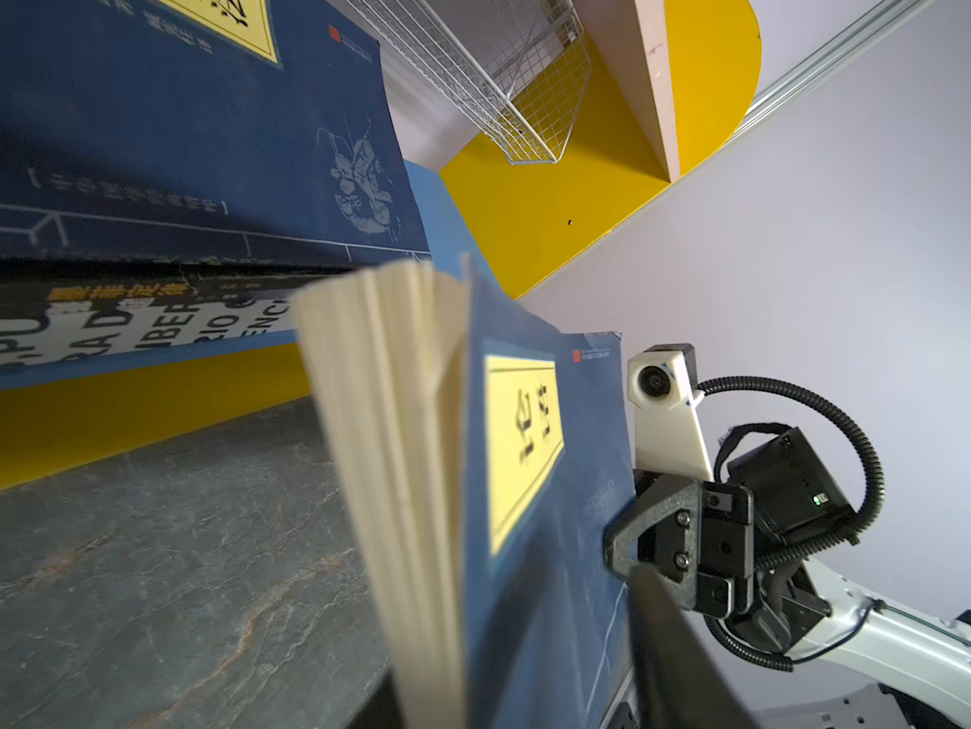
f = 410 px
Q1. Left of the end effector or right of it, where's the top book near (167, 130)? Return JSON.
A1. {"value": "left"}

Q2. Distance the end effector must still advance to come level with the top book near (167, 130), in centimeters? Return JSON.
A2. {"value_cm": 11}

